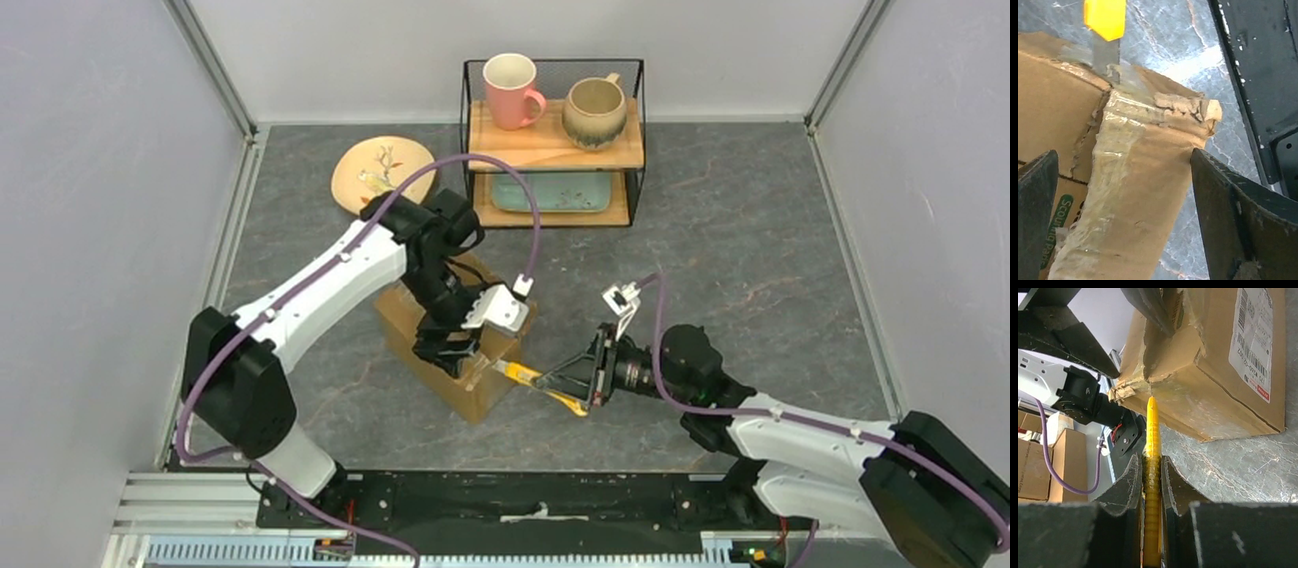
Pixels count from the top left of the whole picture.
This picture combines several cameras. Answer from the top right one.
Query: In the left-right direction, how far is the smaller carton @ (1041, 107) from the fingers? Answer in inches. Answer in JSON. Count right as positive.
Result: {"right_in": -1.5}
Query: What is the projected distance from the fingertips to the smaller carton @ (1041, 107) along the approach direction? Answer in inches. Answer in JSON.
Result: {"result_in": 0.5}
